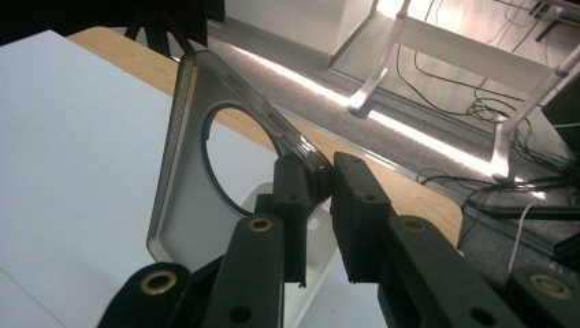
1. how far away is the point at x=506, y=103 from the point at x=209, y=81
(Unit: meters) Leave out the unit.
2.20
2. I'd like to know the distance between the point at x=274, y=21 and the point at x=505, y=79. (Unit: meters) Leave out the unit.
1.27
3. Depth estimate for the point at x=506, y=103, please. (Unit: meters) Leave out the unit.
1.81
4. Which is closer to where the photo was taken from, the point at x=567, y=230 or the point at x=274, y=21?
point at x=567, y=230
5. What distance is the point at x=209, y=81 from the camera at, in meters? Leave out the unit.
0.12
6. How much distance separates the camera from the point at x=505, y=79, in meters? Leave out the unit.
1.45
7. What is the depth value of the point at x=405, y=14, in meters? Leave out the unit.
1.46
